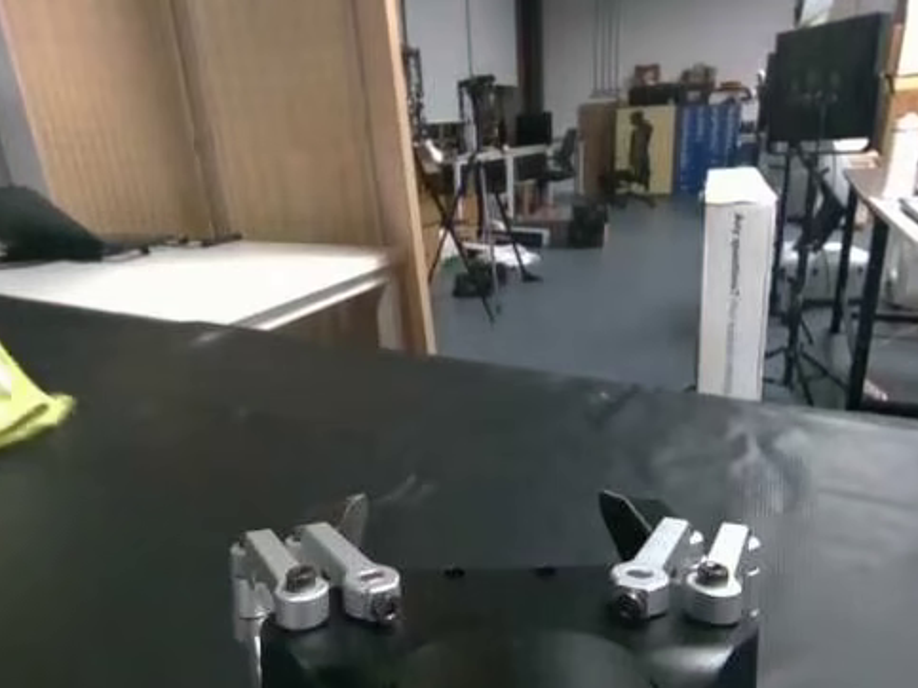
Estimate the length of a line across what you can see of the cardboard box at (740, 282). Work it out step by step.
Physical size ≈ 11.2 cm
Edges: (701, 281), (767, 284)
Size in the image = √((767 − 701)² + (284 − 281)²) = 66 px
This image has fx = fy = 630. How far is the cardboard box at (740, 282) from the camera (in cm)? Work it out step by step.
Distance from the camera = focal length × physical size / size in the image = 630 × 11.2 / 66 = 106.9 cm
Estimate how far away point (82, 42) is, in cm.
191.2
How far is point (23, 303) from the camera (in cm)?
113.4
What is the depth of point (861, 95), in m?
1.76
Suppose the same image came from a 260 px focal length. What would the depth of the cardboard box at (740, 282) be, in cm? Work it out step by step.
Distance from the camera = focal length × physical size / size in the image = 260 × 11.2 / 66 = 44.1 cm
